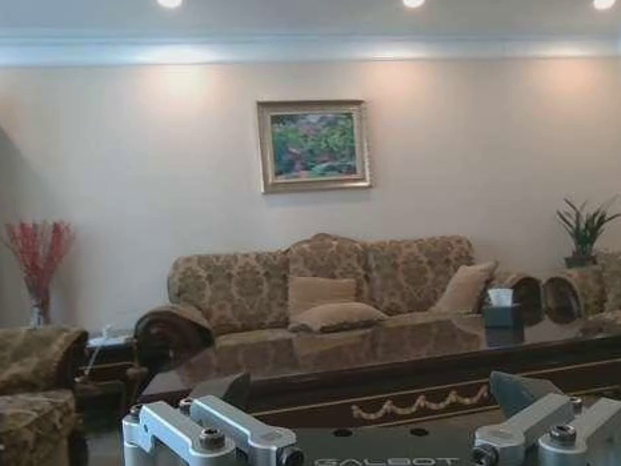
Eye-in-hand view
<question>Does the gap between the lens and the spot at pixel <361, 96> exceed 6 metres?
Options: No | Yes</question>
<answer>No</answer>
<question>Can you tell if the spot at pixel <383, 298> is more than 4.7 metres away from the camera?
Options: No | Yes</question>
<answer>No</answer>
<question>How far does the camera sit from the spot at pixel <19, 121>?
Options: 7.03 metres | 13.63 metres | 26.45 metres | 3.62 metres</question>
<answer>3.62 metres</answer>
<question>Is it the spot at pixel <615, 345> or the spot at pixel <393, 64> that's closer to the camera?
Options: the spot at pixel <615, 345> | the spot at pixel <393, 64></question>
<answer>the spot at pixel <615, 345></answer>
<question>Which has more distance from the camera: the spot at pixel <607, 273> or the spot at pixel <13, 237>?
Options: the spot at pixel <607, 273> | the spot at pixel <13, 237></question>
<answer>the spot at pixel <13, 237></answer>
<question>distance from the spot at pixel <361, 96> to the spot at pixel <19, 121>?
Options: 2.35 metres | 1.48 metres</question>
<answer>2.35 metres</answer>
